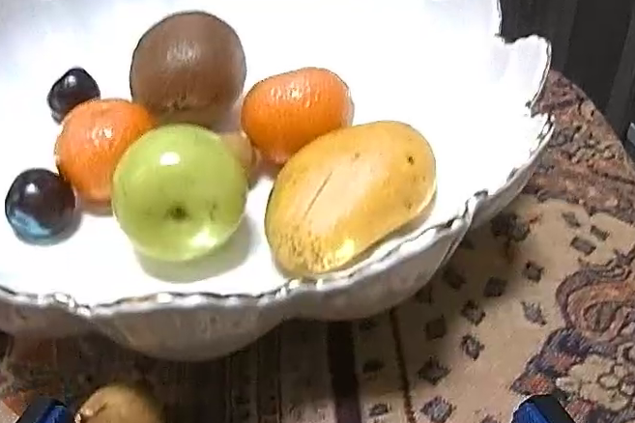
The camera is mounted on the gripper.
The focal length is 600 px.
After turning this image 90 degrees to the right, is the white scalloped bowl located at column 419, row 56 in the top or bottom half?
[A] top
[B] bottom
=> [B]
To make the small brown fruit located at column 119, row 422 as far from the camera as the kiwi located at column 188, row 60, which way would the small brown fruit located at column 119, row 422 need to move, away from the camera or toward the camera?
[A] away from the camera
[B] toward the camera
=> [A]
Between saying the small brown fruit located at column 119, row 422 is on the photo's right and saying it is on the photo's left, which is accurate, the second or the first?
[A] the second
[B] the first
=> [A]
After turning this image a quarter turn counterclockwise, is the mango located at column 356, row 186 above or below the small brown fruit located at column 119, row 422?
[A] above
[B] below
=> [A]
